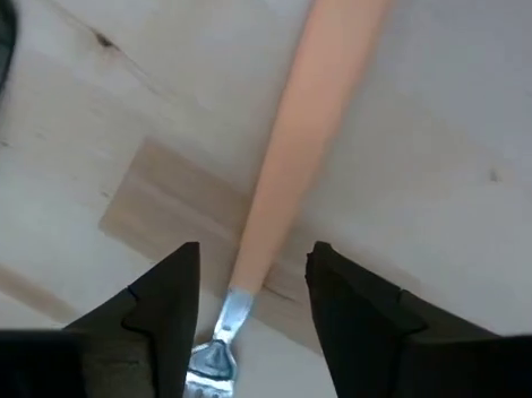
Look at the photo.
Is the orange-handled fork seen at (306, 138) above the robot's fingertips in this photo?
Yes
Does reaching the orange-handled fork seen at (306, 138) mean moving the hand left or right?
Right
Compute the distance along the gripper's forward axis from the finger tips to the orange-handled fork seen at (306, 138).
1.1 cm
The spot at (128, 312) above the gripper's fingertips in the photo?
No
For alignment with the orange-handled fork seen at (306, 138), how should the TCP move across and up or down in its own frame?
Right by 1.6 cm / up by 3.4 cm
